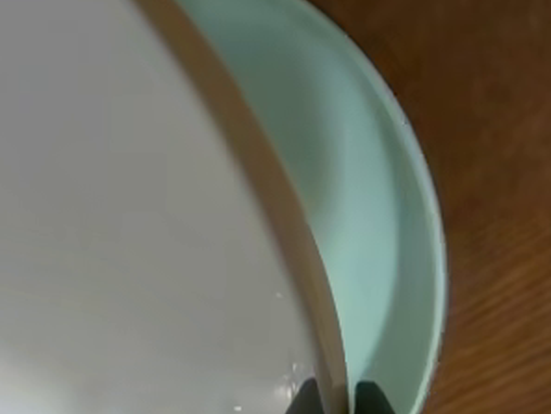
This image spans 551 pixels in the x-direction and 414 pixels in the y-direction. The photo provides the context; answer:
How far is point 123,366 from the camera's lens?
0.113m

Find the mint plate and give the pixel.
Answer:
(383, 210)

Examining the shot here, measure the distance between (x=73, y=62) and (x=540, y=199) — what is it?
12.6 cm

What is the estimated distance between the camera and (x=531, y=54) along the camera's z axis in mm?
156

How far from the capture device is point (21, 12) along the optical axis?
93mm

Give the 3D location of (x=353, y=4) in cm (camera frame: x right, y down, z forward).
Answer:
(2.4, -6.0, 17.7)

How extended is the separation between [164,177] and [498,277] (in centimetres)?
11.5

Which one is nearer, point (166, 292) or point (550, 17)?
point (166, 292)

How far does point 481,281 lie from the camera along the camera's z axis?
0.173 metres

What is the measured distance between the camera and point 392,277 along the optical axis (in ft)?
0.576

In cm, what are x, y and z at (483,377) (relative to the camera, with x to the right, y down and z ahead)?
(6.3, 5.2, 17.7)

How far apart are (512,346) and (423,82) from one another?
8.2cm

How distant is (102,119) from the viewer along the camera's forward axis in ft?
0.309

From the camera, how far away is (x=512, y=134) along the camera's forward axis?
0.162 metres

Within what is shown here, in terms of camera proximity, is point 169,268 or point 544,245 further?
point 544,245

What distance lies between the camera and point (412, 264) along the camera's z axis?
0.562 ft

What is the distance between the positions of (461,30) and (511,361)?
97mm

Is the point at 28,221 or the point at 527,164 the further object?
the point at 527,164
